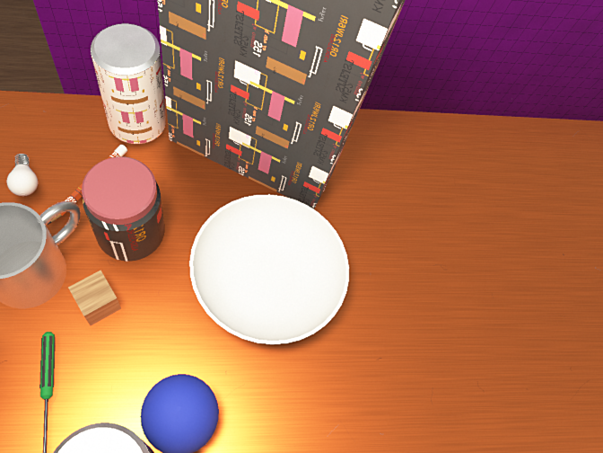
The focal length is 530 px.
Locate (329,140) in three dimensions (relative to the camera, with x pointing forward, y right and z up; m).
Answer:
(0.494, 0.026, 0.079)

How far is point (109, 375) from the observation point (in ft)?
1.602

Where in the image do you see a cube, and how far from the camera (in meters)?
(95, 297), 0.485 meters

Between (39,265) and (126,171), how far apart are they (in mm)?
112

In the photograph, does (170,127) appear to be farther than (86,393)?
Yes

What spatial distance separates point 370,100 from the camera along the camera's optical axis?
1140mm

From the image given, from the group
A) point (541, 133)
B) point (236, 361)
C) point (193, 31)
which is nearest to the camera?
point (193, 31)

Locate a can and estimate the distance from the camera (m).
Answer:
[130,82], 0.509 m

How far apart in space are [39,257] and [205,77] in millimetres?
219

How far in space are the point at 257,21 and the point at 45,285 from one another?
0.305m

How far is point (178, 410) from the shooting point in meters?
0.423

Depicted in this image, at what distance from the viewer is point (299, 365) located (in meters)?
0.524

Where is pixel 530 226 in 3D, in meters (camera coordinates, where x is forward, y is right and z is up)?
(0.646, 0.270, 0.001)

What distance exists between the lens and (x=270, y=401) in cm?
50.4

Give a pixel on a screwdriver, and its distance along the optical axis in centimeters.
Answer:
[47,377], 46.7 centimeters

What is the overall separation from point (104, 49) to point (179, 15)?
106 millimetres

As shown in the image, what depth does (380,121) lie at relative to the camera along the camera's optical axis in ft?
2.227

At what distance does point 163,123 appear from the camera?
1.988ft

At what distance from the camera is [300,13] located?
0.391 m

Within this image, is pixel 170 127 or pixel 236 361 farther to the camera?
pixel 170 127
